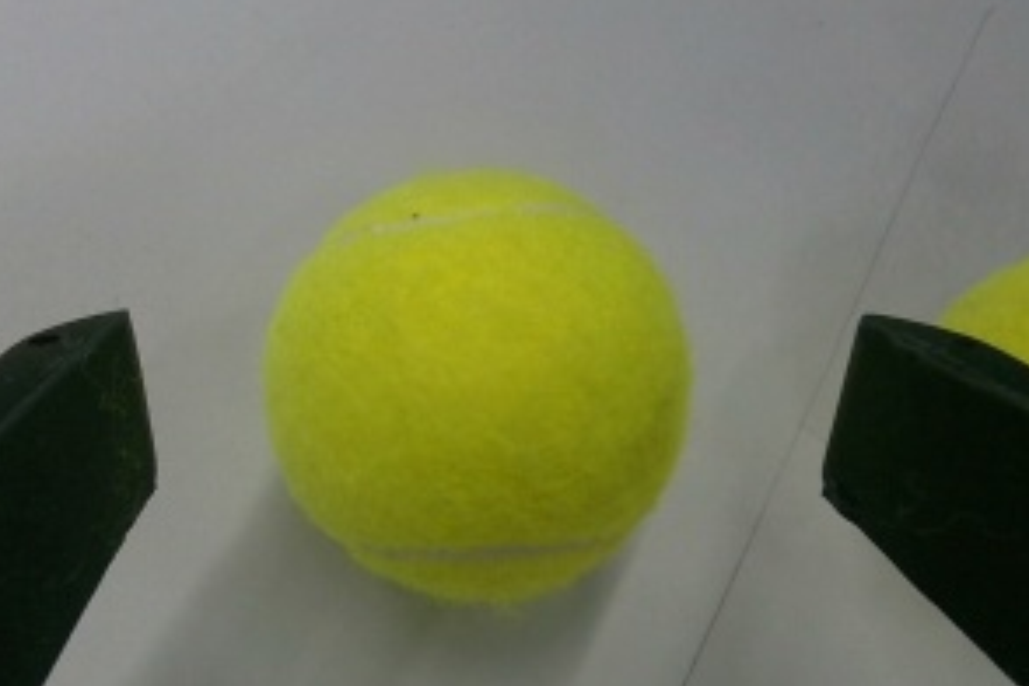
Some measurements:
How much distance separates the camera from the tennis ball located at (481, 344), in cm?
Roughly 9.1 centimetres.
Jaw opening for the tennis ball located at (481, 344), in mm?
Something like 59 millimetres.
